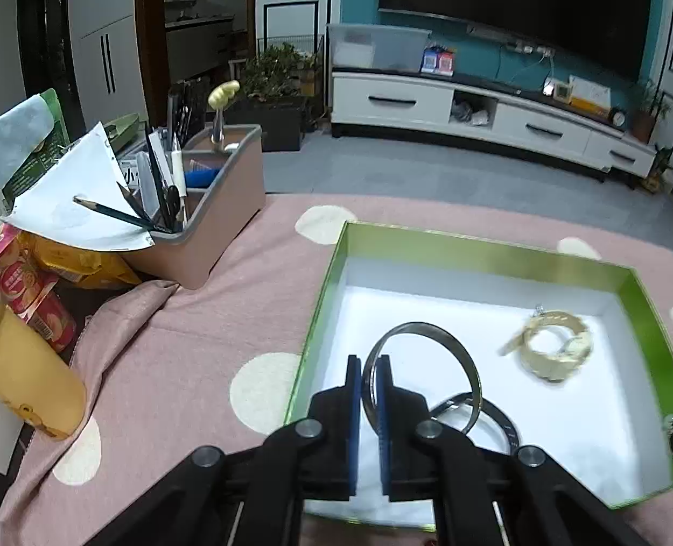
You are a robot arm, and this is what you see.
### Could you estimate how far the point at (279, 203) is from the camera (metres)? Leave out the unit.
0.407

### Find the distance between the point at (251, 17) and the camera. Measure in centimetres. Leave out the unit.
146.2

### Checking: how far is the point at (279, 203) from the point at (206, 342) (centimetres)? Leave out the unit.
21.0

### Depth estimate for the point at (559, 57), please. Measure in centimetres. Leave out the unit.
130.6

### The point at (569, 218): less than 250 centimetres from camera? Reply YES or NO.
YES.

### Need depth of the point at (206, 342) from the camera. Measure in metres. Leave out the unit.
0.260

